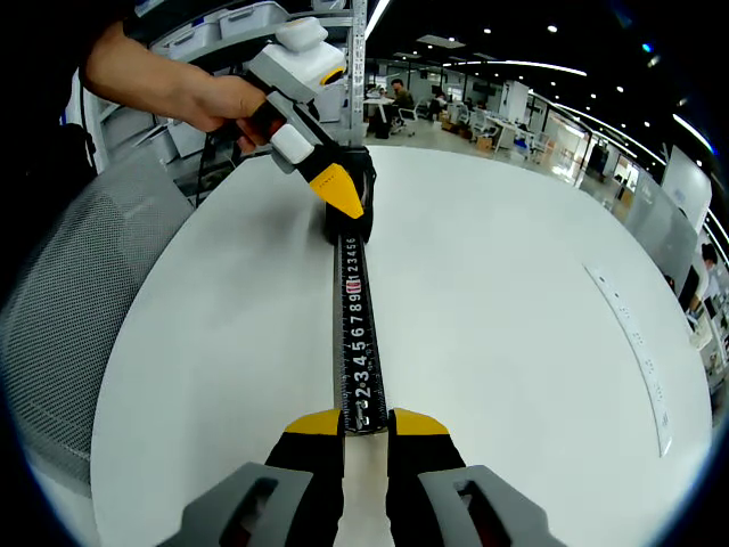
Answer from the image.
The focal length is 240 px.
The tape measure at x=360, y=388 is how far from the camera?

12 cm.

